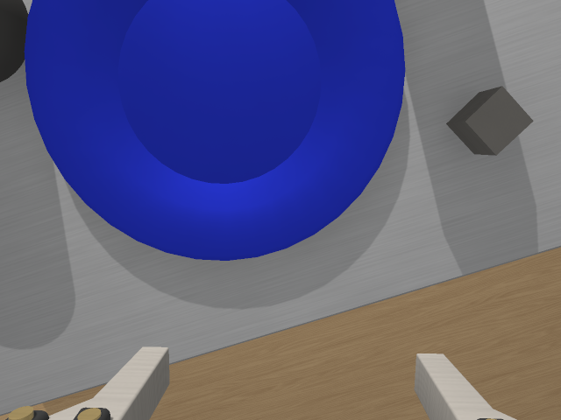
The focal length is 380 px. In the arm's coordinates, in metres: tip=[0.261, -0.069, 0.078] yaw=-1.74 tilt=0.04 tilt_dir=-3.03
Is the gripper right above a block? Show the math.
Block: pixel (489, 122)
Going straight down, the gripper lands at: (290, 245)
Gap right in the picture ≈ 0.115 m
Gap up in the picture ≈ 0.083 m
Picture right, in the arm's axes = (cos(yaw), sin(yaw)) = (cos(-1.74), sin(-1.74)) = (-0.168, -0.986)
Picture up, in the arm's axes = (-sin(yaw), cos(yaw)) = (0.986, -0.168)
Move = gap right × picture right + gap up × picture up = 0.115 × (-0.168, -0.986) + 0.083 × (0.986, -0.168) = (0.063, -0.127) m
Target = tip + move = (0.261, -0.069) + (0.063, -0.127) = (0.324, -0.196) m
Distance to move = √(0.063² + (-0.127)²) = 0.142 m
Lined up (within 0.02 m)? 0.142 ≥ 0.02, so no
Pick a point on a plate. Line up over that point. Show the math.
Plate: pixel (216, 114)
Going straight down, the gripper lands at: (290, 245)
Gap right in the picture ≈ -0.050 m
Gap up in the picture ≈ 0.088 m
Picture right, in the arm's axes = (cos(yaw), sin(yaw)) = (cos(-1.74), sin(-1.74)) = (-0.168, -0.986)
Picture up, in the arm's axes = (-sin(yaw), cos(yaw)) = (0.986, -0.168)
Move = gap right × picture right + gap up × picture up = -0.050 × (-0.168, -0.986) + 0.088 × (0.986, -0.168) = (0.095, 0.035) m
Target = tip + move = (0.261, -0.069) + (0.095, 0.035) = (0.356, -0.034) m
Distance to move = √(0.095² + 0.035²) = 0.101 m
Lined up before moving (within 0.02 m)? 0.101 ≥ 0.02, so no
